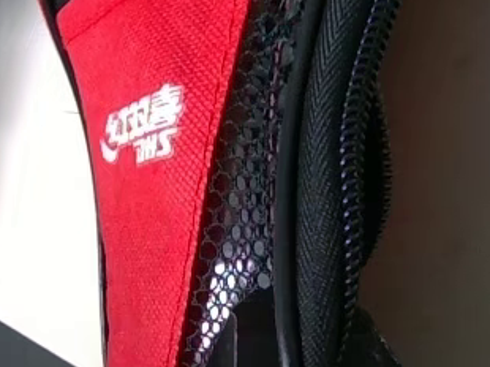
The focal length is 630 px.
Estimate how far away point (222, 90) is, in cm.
10.7
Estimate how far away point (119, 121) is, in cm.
13.3
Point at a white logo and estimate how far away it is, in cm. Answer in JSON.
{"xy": [147, 124], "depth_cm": 12.3}
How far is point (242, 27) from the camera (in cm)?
10.4
